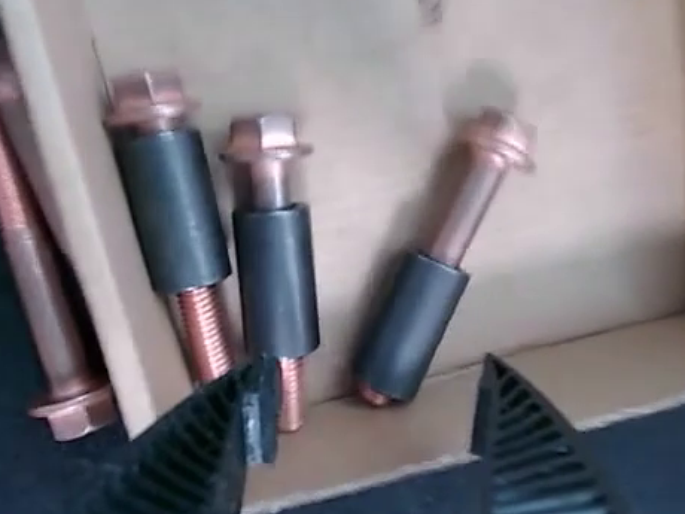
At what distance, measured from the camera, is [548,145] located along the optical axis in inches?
7.40

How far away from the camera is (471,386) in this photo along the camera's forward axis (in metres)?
0.186

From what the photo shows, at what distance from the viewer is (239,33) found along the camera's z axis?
0.165 metres

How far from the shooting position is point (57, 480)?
179mm

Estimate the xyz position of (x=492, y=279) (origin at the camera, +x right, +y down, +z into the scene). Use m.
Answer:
(0.042, 0.006, 0.191)

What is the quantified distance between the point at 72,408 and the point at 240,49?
0.318ft

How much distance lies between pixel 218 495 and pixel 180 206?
7.7 centimetres

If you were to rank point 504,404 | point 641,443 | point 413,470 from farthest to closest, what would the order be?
point 641,443 > point 413,470 > point 504,404

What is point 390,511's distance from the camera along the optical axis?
0.198 m

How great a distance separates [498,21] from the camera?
17.8cm

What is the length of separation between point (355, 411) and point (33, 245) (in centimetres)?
9.2

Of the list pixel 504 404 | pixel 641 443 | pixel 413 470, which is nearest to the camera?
pixel 504 404

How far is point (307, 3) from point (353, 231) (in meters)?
0.058

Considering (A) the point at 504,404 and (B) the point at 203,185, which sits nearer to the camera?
(A) the point at 504,404

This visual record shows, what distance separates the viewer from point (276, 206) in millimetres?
164

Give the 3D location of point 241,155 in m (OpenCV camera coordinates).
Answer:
(-0.024, -0.024, 0.161)

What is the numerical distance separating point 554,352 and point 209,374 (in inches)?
3.82

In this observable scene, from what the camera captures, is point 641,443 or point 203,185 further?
point 641,443

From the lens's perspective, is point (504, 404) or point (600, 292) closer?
point (504, 404)

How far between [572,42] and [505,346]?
0.277 feet

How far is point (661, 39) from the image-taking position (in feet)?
0.612

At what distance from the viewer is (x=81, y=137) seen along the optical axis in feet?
0.428

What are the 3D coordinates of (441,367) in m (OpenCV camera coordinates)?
(0.028, 0.031, 0.193)
